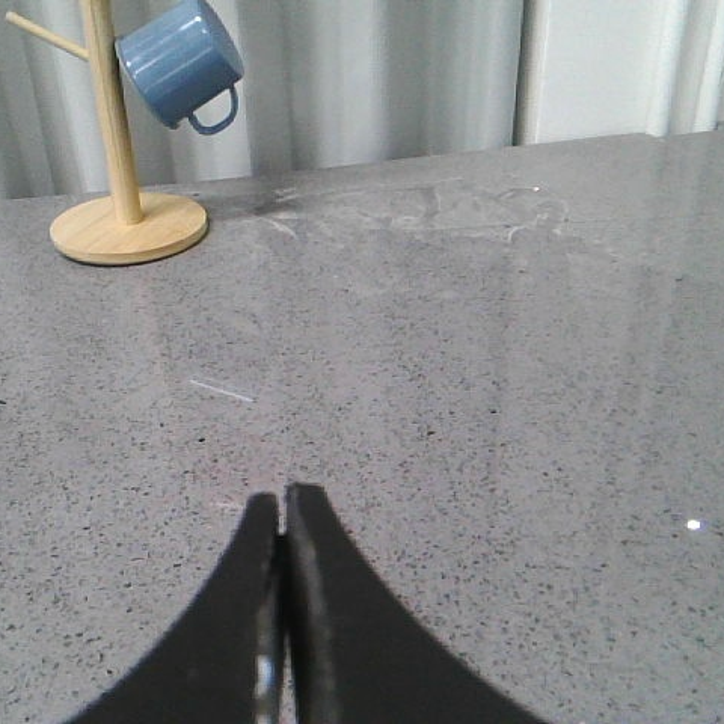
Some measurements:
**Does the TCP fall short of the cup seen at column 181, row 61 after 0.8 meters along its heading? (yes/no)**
no

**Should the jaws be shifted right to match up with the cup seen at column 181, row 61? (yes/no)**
no

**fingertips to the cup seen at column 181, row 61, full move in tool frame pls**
left: 0.067 meters, up: 0.075 meters, forward: 0.438 meters

